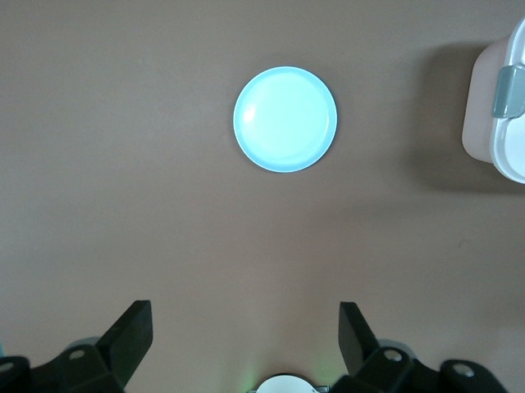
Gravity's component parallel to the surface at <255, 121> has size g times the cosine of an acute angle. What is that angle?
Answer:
87°
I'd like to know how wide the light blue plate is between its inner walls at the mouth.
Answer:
0.171 m
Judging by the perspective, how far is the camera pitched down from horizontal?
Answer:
77°
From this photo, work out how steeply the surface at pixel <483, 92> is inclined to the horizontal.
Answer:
80°
